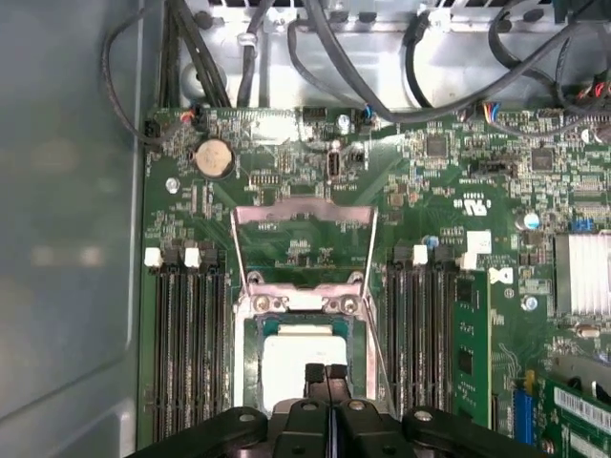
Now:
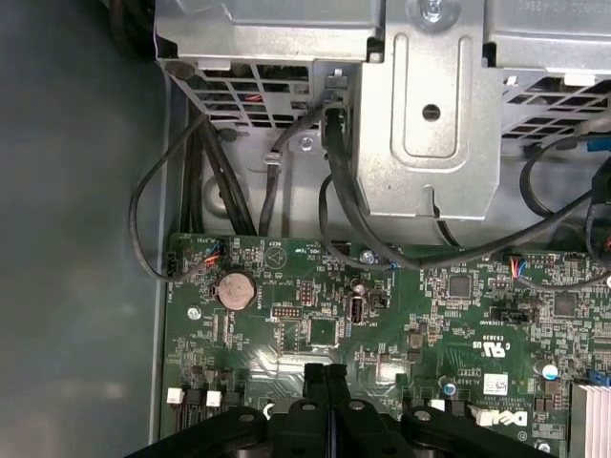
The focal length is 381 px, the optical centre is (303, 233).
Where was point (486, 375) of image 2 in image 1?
[469, 233]
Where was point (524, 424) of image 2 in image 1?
[510, 281]
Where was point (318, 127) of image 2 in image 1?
[290, 2]
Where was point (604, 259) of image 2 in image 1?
[578, 105]
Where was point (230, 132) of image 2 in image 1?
[205, 16]
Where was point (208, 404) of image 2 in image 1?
[187, 264]
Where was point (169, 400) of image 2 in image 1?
[147, 262]
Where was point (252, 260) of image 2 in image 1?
[229, 130]
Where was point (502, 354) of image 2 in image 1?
[484, 212]
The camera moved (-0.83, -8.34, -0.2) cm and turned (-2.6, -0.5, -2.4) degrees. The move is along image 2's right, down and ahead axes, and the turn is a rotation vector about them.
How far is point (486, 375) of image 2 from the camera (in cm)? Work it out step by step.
Same point in image 1: (469, 233)
Lens distortion: small
Without the rotation = (469, 233) rotated by (2.6, 0.5, 2.4) degrees = (473, 223)
Parallax in y = 223 - 375 = -152 px
Pixels from centre = 223 - 233 = -10 px
Depth = (focal length × move down - pixels from centre × move ahead) / parallax = (381 × (-8.34) - (-10) × (-0.2)) / (-152) = (-3177.54 - 2) / (-152) = -3179.54 / (-152) = 20.9 cm
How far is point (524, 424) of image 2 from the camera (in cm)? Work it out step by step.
Same point in image 1: (510, 281)
Lens distortion: small
Without the rotation = (510, 281) rotated by (2.6, 0.5, 2.4) degrees = (511, 272)
Parallax in y = 272 - 424 = -152 px
Pixels from centre = 272 - 233 = 39 px
Depth = (focal length × move down - pixels from centre × move ahead) / parallax = (381 × (-8.34) - 39 × (-0.2)) / (-152) = (-3177.54 - (-7.8)) / (-152) = -3169.74 / (-152) = 20.9 cm
